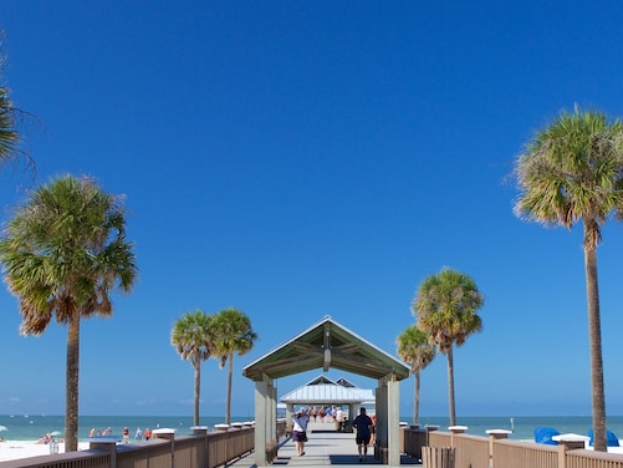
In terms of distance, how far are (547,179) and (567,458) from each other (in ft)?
25.4

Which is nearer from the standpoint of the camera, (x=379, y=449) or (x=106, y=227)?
(x=106, y=227)

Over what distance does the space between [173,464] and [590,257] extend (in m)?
8.81

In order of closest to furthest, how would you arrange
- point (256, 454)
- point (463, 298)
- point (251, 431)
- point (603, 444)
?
point (603, 444) → point (256, 454) → point (251, 431) → point (463, 298)

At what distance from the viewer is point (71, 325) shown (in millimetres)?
17761

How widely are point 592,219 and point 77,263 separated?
10.4m

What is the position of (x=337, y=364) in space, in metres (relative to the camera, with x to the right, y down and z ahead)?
(0.79, 3.92, 25.37)

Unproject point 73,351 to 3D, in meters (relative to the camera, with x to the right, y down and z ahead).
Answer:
(-4.89, 2.43, 17.51)

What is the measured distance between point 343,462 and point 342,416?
44115 millimetres

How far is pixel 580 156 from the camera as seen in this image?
16383 mm

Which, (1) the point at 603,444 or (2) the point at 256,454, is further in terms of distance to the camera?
(2) the point at 256,454

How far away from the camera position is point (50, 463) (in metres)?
8.23

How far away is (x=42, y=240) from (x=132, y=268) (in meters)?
2.00

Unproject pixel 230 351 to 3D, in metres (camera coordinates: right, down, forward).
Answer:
(-4.24, 6.20, 44.49)

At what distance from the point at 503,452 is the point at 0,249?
10.6m

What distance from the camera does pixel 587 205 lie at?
16238mm

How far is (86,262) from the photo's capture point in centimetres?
1757

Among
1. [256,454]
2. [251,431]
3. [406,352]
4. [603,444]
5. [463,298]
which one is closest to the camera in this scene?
[603,444]

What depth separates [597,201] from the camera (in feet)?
53.1

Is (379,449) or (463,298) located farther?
(463,298)

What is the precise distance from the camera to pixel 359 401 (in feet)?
125

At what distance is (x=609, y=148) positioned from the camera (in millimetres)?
16448

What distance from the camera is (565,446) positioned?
10.3m
